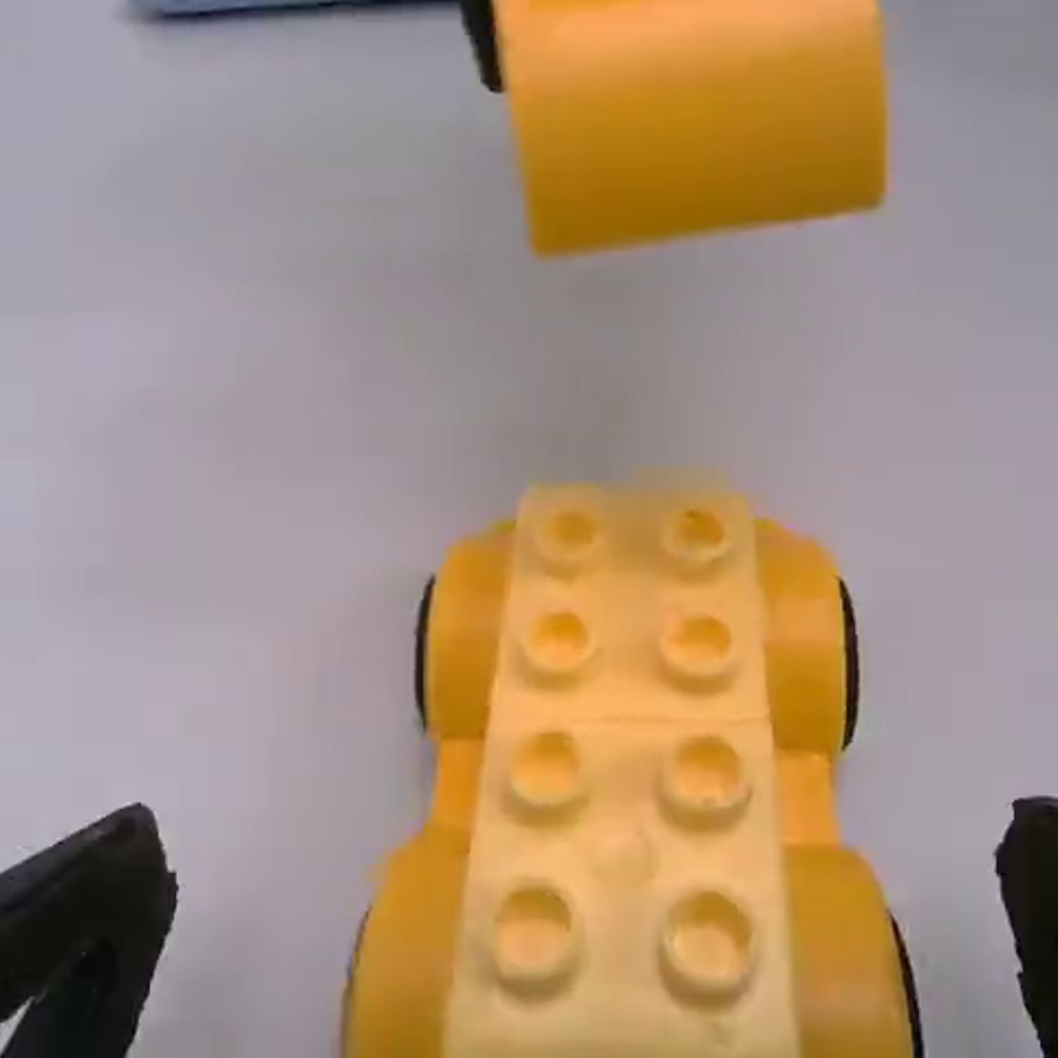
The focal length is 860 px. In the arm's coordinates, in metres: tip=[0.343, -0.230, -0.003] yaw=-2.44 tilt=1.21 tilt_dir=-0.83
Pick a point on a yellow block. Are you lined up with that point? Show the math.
Yellow block: pixel (668, 115)
Spot straight below the gripper: (587, 849)
Error right in the image ≈ 0.015 m
Error up in the image ≈ 0.041 m
Image right, in the arm's axes = (cos(yaw), sin(yaw)) = (cos(-2.44), sin(-2.44)) = (-0.764, -0.645)
Image up, in the arm's axes = (-sin(yaw), cos(yaw)) = (0.645, -0.764)
Move = error right × image right + error up × image up = 0.015 × (-0.764, -0.645) + 0.041 × (0.645, -0.764) = (0.015, -0.041) m
New position = tip + move = (0.343, -0.230) + (0.015, -0.041) = (0.358, -0.271) m
Distance to move = √(0.015² + (-0.041)²) = 0.044 m
Lined up (within 0.02 m)? 0.044 ≥ 0.02, so no
